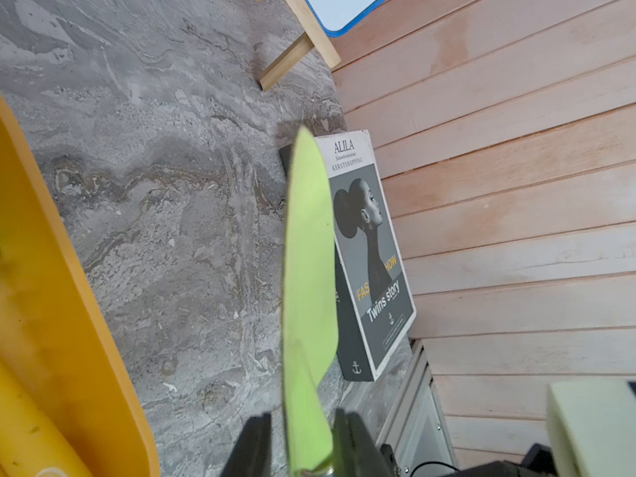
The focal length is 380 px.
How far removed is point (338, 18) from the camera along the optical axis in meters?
0.366

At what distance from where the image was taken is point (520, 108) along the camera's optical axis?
528 millimetres

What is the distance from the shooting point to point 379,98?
1.965 feet

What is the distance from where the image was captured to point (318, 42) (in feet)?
1.181

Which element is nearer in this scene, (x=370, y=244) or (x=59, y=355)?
(x=59, y=355)

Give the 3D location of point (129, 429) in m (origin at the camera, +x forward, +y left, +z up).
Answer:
(0.187, 0.092, -0.086)

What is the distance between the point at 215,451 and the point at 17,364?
0.159 m

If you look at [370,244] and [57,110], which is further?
[370,244]

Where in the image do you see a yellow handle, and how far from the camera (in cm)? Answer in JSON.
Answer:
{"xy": [22, 429], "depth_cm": 17.2}

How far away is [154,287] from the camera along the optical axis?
0.894 feet

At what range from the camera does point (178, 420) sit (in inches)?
10.86

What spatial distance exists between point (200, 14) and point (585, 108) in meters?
0.487

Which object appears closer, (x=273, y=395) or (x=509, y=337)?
(x=273, y=395)

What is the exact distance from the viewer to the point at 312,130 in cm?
49.4

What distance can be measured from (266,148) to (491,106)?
34.3 centimetres

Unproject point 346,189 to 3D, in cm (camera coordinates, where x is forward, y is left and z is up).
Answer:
(46.0, -3.3, 5.7)

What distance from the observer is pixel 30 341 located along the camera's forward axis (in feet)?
0.648

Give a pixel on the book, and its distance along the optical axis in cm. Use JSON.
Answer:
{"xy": [370, 253], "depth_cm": 48.8}

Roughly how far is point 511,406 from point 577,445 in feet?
2.178
